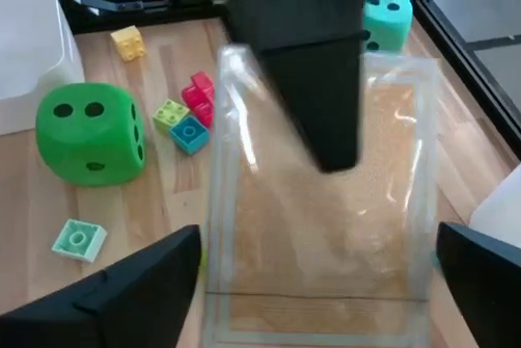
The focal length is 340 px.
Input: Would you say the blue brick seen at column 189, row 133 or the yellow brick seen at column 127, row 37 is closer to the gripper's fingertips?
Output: the blue brick
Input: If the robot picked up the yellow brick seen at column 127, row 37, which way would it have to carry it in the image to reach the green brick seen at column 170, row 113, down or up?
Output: down
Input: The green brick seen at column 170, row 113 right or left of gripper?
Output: left
